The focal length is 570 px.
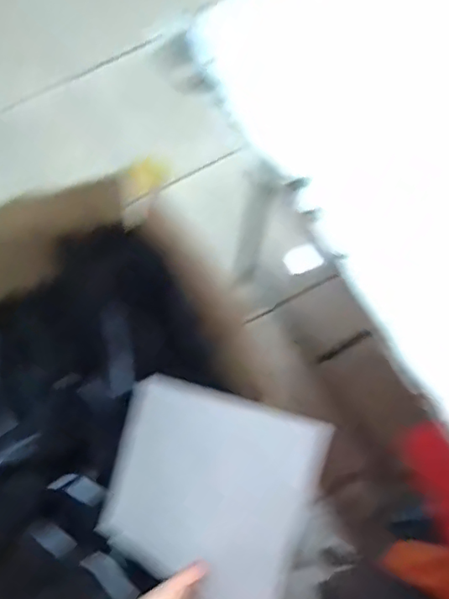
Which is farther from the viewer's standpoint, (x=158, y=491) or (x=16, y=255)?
(x=16, y=255)

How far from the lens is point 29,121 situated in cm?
161.9

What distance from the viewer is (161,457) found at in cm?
75.2

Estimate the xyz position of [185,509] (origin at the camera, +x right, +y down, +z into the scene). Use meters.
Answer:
(-0.049, 0.266, 0.702)

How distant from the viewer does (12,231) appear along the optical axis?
813 millimetres

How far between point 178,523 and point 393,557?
15.14 inches

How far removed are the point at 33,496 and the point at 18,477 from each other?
3.6 centimetres

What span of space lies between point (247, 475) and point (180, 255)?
338mm

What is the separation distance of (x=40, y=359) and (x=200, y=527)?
41.1 centimetres

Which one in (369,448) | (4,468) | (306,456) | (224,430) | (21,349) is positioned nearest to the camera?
(306,456)

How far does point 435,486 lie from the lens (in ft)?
2.199

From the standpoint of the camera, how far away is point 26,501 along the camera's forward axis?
794 millimetres

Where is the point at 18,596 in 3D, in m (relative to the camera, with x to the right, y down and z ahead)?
(-0.272, 0.392, 0.702)

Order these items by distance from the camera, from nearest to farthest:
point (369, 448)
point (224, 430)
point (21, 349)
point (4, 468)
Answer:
point (224, 430) < point (4, 468) < point (21, 349) < point (369, 448)

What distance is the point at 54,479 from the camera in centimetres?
81.2

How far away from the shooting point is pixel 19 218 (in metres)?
0.801

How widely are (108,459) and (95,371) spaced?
135 millimetres

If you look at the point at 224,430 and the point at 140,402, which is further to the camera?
the point at 140,402

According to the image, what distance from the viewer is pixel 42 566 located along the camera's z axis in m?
0.717

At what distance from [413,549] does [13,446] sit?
2.032ft

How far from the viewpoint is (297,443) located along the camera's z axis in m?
0.632

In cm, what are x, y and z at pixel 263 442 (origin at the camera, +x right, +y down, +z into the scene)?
(4.5, 16.6, 65.9)

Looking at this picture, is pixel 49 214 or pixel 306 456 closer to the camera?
pixel 306 456
